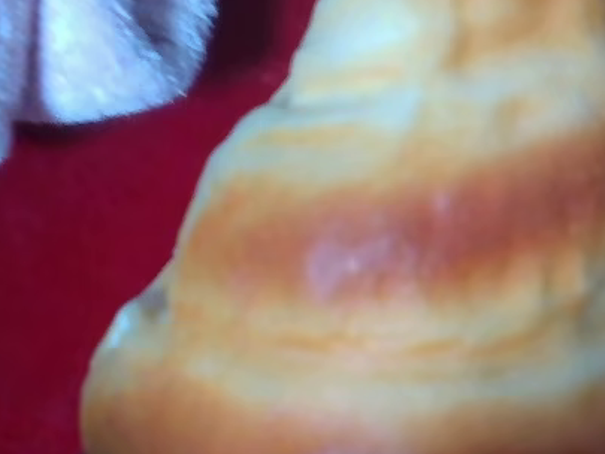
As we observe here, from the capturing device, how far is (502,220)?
76 mm

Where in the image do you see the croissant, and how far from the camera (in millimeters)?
(429,338), 74 millimeters

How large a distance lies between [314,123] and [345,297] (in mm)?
17

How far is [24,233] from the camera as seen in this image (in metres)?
0.267

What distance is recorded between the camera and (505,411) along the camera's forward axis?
0.073m

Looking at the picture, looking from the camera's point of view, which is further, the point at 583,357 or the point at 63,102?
the point at 63,102

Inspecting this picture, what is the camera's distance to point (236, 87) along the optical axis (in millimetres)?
260

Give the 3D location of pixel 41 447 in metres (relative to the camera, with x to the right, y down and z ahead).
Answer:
(-0.075, 0.063, 0.264)

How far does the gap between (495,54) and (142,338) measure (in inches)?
1.64

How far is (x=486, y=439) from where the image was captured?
0.237 feet

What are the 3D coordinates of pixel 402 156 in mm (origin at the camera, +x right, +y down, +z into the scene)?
(9, -6, 77)

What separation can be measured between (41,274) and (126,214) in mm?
30

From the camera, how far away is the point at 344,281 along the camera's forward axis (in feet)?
0.247

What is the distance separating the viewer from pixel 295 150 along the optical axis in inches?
3.21

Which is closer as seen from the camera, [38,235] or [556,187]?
[556,187]

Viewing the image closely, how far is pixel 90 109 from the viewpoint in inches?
8.93

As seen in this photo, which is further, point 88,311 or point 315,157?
point 88,311

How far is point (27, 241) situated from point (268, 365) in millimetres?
205
